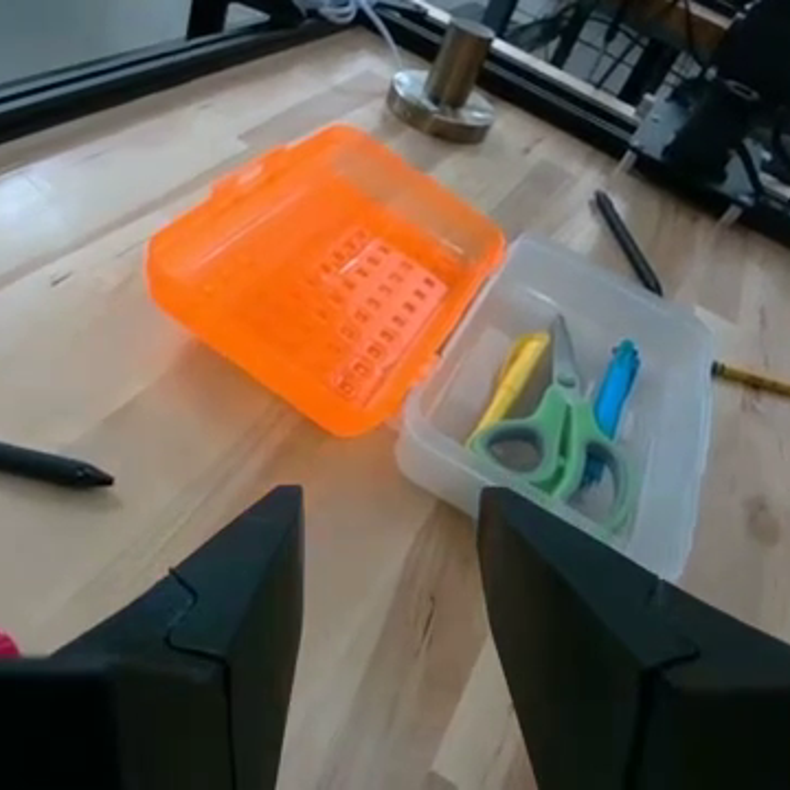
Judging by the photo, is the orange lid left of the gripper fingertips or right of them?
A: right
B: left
B
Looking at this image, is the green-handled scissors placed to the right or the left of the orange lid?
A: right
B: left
A
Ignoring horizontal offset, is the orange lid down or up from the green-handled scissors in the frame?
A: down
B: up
B
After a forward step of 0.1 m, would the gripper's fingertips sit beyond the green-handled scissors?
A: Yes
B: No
B
